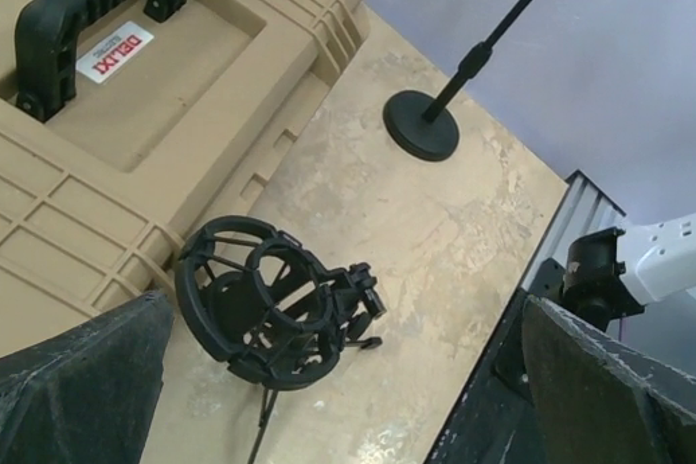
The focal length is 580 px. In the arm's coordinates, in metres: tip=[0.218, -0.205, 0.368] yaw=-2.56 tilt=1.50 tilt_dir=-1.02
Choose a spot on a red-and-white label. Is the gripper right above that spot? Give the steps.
Red-and-white label: at (125, 42)
Spot straight below the gripper: (223, 448)
Gap right in the image ≈ -0.098 m
Gap up in the image ≈ 0.235 m
Image right, in the arm's axes = (cos(yaw), sin(yaw)) = (cos(-2.56), sin(-2.56)) = (-0.836, -0.549)
Image up, in the arm's axes = (-sin(yaw), cos(yaw)) = (0.549, -0.836)
Move = gap right · image right + gap up · image up = -0.098 · (-0.836, -0.549) + 0.235 · (0.549, -0.836) = (0.211, -0.143) m
Target = tip + move = (0.218, -0.205) + (0.211, -0.143) = (0.429, -0.348) m
Distance to move = √(0.211² + (-0.143)²) = 0.255 m
Lined up (within 0.02 m)? 0.255 ≥ 0.02, so no
